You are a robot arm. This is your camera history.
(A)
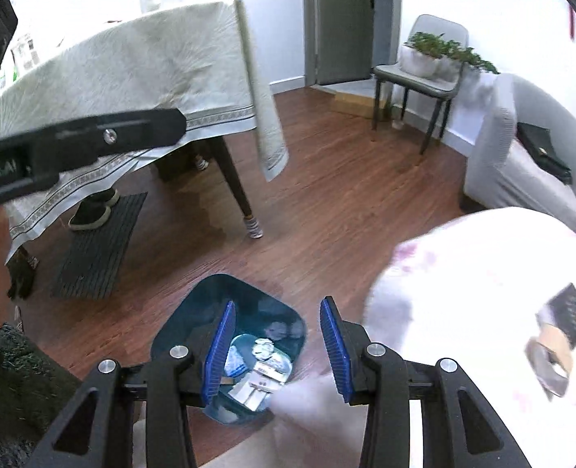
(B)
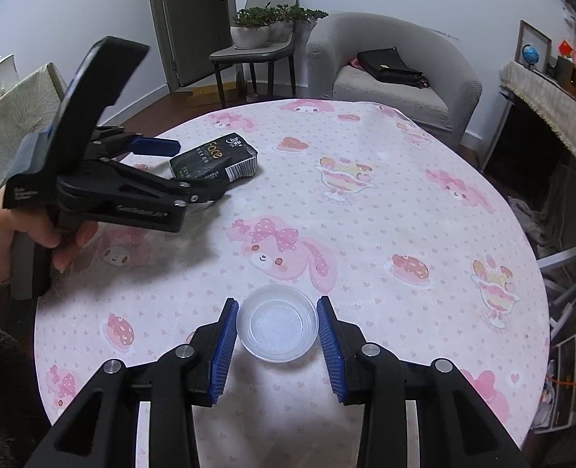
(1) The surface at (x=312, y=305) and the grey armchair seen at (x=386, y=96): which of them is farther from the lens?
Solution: grey armchair seen at (x=386, y=96)
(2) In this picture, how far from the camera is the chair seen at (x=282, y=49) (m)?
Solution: 1.051
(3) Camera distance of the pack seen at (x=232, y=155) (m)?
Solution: 0.204
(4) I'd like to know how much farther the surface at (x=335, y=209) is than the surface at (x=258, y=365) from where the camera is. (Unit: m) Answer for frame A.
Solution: 0.404
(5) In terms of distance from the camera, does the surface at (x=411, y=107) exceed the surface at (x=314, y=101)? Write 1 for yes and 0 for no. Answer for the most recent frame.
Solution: 1
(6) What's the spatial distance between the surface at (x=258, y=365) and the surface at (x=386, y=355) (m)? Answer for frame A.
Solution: 0.553
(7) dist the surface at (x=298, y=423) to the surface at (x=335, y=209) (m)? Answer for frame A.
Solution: 0.849
